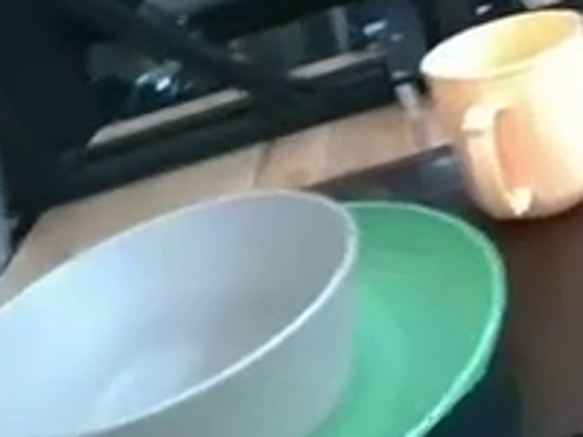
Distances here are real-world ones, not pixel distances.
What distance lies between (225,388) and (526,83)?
8.56 inches

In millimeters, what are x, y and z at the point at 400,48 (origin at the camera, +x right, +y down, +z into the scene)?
(92, -141, 787)

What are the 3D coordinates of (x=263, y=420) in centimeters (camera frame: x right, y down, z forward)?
(-0.9, 7.2, 34.4)

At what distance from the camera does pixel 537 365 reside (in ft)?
1.246

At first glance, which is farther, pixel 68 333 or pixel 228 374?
pixel 68 333

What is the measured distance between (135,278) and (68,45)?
396 mm

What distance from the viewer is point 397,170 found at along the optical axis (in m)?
0.569

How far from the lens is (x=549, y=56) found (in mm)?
444

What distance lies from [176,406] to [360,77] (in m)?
0.485

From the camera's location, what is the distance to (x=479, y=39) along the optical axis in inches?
20.23

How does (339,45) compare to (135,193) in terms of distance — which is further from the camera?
(339,45)

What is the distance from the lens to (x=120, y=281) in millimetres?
467

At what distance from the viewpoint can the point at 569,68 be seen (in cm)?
45.1

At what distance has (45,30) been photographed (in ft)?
2.608

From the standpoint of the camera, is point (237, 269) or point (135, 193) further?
point (135, 193)

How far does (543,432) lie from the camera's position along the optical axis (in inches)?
13.48

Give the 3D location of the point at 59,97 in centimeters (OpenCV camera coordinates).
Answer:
(-18.0, -9.7, 81.6)

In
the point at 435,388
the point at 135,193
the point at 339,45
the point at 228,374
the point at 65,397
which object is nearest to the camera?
the point at 228,374

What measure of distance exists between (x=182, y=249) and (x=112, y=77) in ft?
1.342

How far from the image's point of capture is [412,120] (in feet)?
2.307

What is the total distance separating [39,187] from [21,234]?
5.1 centimetres

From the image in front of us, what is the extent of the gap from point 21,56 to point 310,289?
1.443 ft

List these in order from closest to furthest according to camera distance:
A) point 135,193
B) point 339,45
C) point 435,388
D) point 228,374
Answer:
point 228,374 → point 435,388 → point 135,193 → point 339,45
